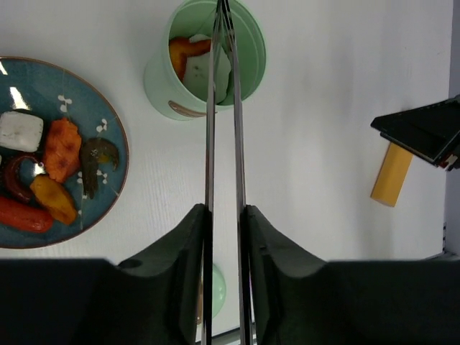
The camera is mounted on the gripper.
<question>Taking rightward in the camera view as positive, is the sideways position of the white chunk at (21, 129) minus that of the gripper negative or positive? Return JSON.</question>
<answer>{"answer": "negative"}</answer>
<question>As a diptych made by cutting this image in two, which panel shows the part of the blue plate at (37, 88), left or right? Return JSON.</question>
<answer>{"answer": "left"}</answer>
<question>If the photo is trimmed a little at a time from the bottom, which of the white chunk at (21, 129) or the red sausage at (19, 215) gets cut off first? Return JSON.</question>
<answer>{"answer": "the red sausage"}</answer>
